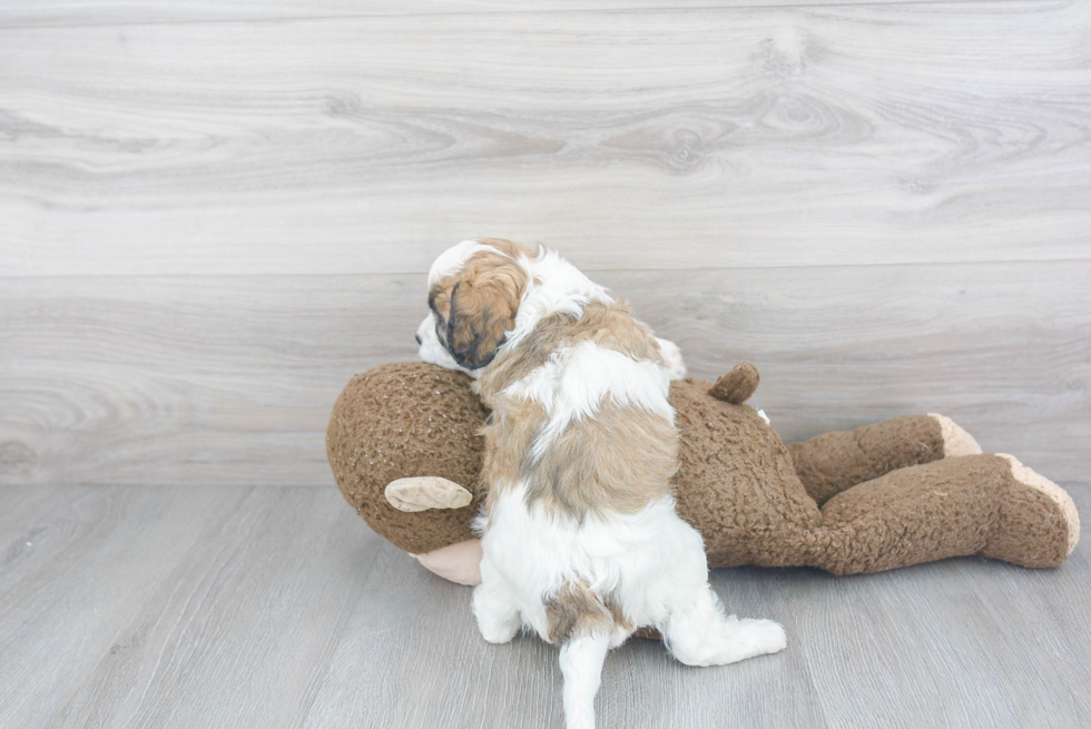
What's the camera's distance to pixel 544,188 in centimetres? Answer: 84.2 centimeters
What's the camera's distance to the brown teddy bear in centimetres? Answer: 73.5 centimeters
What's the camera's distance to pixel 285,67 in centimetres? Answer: 83.2 centimeters
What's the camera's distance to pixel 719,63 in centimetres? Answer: 80.6 centimeters
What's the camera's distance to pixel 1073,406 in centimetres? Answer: 87.4 centimeters
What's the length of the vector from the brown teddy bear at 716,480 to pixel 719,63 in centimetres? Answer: 33.0 centimeters
